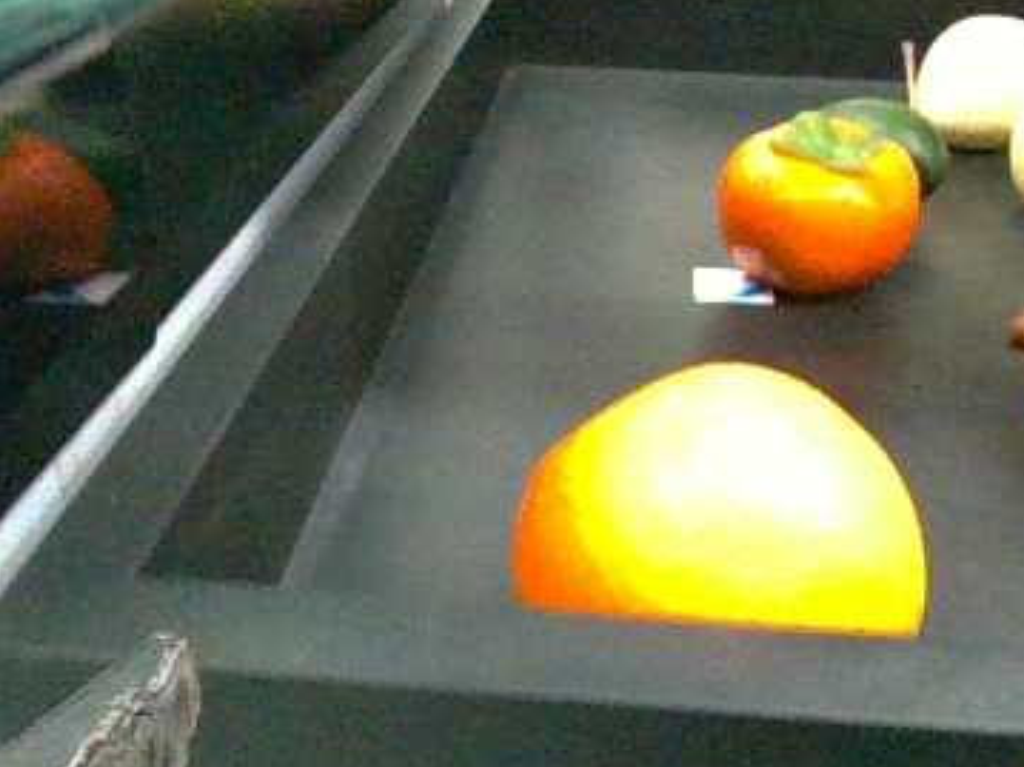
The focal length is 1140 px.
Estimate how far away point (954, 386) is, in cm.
42.6
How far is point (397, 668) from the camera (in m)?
0.183
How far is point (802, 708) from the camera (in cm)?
17.8
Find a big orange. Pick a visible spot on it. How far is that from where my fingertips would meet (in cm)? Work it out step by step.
Where the fingertips would meet: at (647, 683), depth ≈ 10.2 cm
Big orange: at (820, 195), depth ≈ 47.4 cm
Ahead = object depth − fingertip depth = 47.4 − 10.2 = 37.2 cm
Right of the fingertips ≈ 10.5 cm
Down from the fingertips ≈ -12.5 cm
Distance = √(ahead² + right² + down²) = √(37.2² + 10.5² + (-12.5)²) = 40.6 cm
